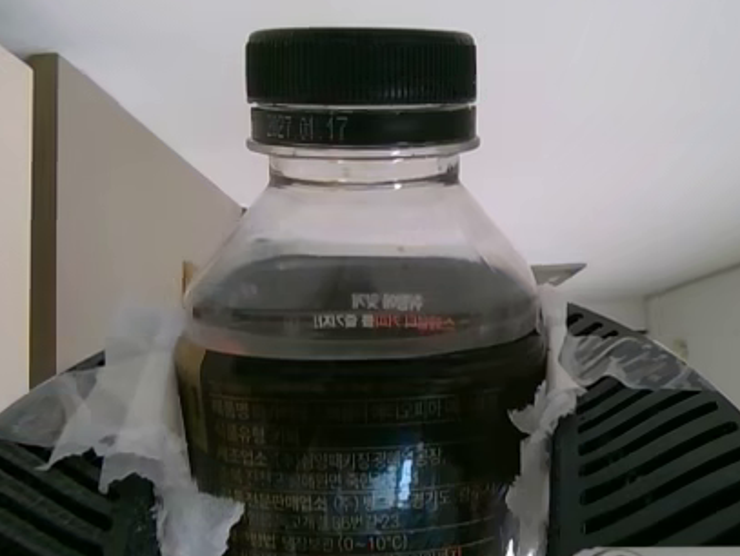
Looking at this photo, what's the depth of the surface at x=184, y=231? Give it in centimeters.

92.5 cm

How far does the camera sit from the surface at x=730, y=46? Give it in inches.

26.9 in

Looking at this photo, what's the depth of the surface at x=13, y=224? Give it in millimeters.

686 mm

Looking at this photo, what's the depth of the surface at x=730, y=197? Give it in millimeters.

1019 mm

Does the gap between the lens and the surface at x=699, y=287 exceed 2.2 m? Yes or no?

No

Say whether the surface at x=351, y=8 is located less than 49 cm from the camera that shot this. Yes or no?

No

